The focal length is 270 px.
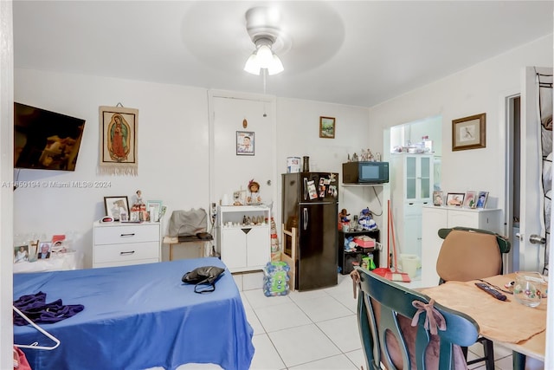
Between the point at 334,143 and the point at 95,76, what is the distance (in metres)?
3.46

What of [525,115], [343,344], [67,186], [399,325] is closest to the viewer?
[399,325]

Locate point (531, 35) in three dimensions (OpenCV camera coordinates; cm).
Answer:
(224, -131, 234)

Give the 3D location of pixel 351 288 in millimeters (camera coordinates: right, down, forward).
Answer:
(995, 1385, 3566)

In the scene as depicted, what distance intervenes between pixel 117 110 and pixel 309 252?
3054 mm

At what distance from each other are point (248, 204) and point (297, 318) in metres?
1.72

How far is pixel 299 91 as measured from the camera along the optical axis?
382cm

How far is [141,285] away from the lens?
193 centimetres

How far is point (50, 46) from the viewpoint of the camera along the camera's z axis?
8.35ft

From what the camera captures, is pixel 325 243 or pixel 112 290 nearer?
pixel 112 290

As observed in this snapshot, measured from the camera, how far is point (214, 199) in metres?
3.77

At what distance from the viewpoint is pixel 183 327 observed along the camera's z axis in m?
1.60

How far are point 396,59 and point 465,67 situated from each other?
0.87m

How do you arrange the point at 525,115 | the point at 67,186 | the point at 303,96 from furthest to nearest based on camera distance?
the point at 303,96, the point at 67,186, the point at 525,115

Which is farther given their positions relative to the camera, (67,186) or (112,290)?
(67,186)

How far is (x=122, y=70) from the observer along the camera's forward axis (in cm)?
311

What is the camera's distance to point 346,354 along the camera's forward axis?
85.0 inches

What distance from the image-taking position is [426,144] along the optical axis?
4.46m

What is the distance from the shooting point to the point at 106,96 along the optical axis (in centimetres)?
332

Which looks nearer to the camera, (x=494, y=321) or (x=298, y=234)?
(x=494, y=321)

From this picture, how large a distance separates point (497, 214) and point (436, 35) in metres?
1.84

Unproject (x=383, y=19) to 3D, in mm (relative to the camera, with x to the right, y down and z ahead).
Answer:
(841, -1311, 2104)

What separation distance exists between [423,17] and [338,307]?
9.45 feet
